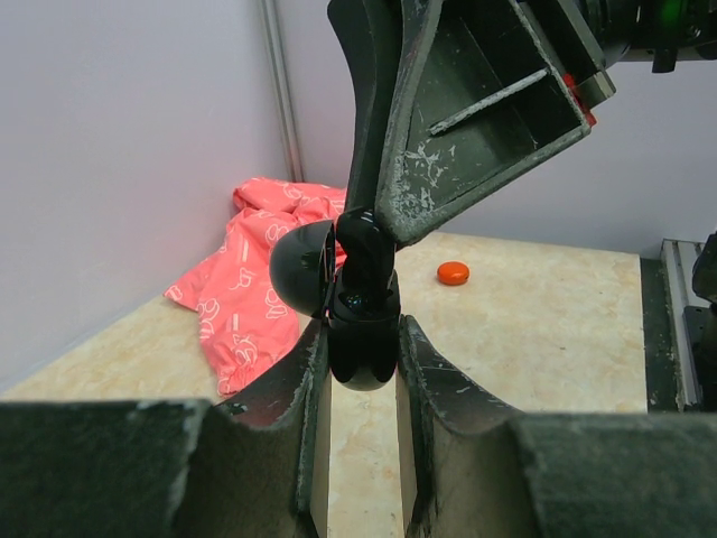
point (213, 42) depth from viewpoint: 75.1 centimetres
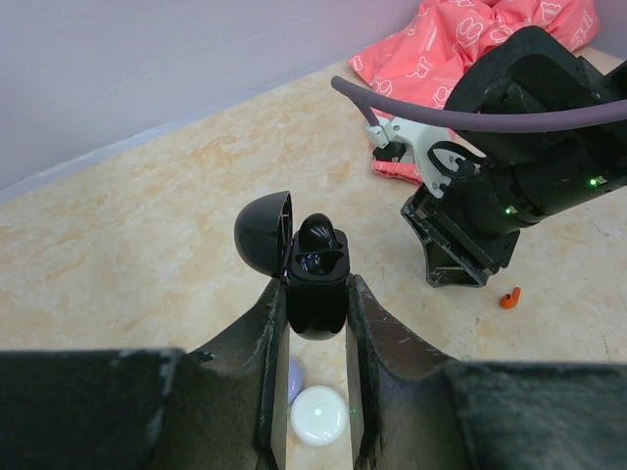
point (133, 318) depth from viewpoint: 42.0 centimetres
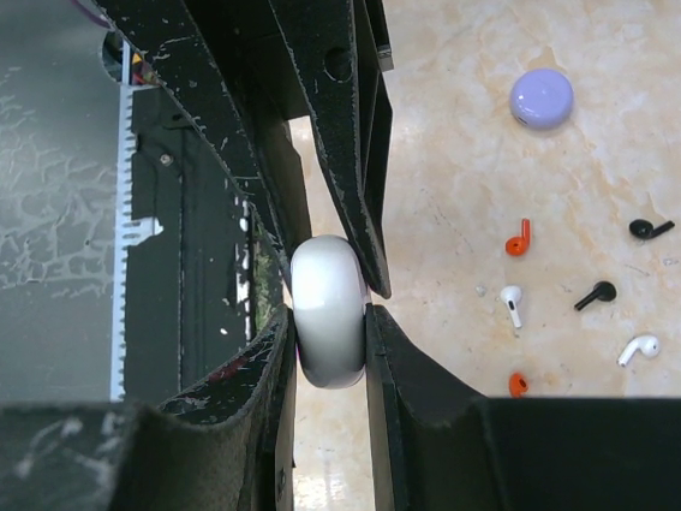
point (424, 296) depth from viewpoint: 38.5 centimetres
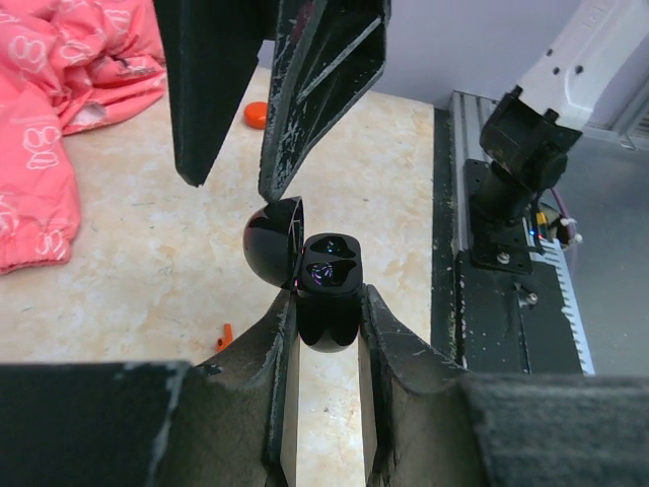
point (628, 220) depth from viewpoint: 53.7 centimetres
